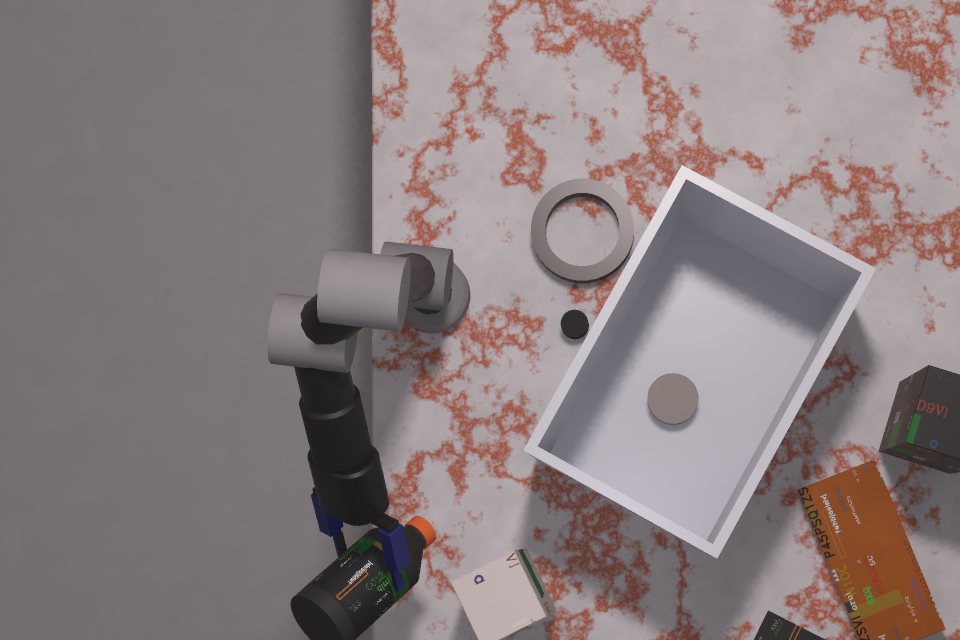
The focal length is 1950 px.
| the cylinder at pixel <672, 399> z-depth | 1.97m |
| less depth (the spot at <290, 623> vs the cap at pixel <574, 324>) | the cap at pixel <574, 324> |
| the bottle at pixel <358, 586> z distance from camera | 1.76m |
| larger camera distance the spot at <71, 243> or the spot at <803, 337> | the spot at <71, 243> |
| the spot at <836, 479> observed depth | 1.94m |
